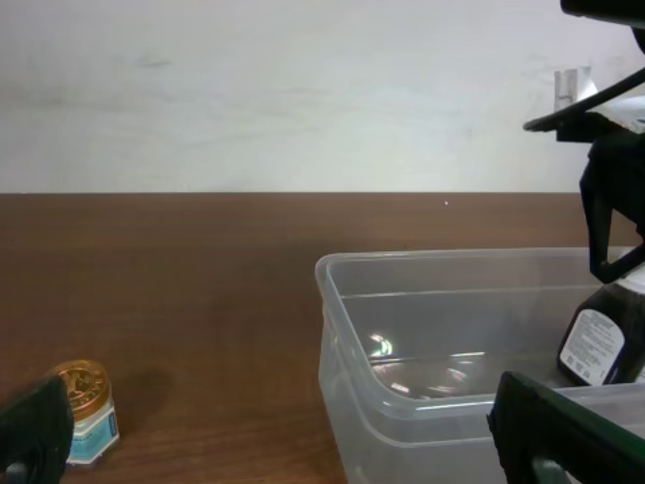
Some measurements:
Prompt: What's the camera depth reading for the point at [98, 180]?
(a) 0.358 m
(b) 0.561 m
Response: b

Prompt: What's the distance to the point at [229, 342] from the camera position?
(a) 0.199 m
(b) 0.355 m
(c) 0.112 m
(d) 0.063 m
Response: b

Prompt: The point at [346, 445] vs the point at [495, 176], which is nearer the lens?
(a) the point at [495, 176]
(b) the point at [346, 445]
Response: b

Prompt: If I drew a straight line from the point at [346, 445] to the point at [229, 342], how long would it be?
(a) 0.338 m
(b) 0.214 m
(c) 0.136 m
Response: c

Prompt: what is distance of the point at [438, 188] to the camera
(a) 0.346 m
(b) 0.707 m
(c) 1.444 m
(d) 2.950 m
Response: b

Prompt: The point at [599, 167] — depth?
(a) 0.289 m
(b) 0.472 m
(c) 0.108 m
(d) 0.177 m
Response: a

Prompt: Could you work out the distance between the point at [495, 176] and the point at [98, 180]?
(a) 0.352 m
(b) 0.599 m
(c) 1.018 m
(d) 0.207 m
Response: b

